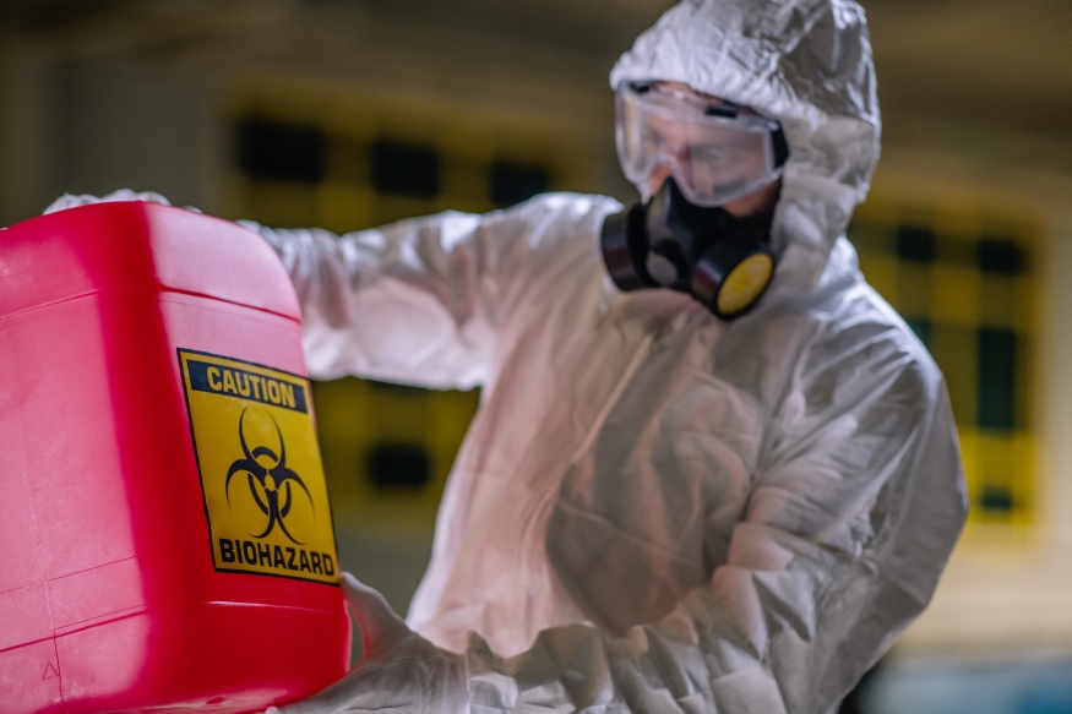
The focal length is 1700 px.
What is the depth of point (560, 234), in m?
1.824
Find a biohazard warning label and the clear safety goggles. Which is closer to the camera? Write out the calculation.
Biohazard warning label: at (260, 469), depth ≈ 140.5 cm
Clear safety goggles: at (695, 143), depth ≈ 167.7 cm
Compare the depths: 140.5 < 167.7
Closer to the camera: biohazard warning label
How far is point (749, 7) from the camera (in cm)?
168.0
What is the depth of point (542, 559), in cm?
164.0
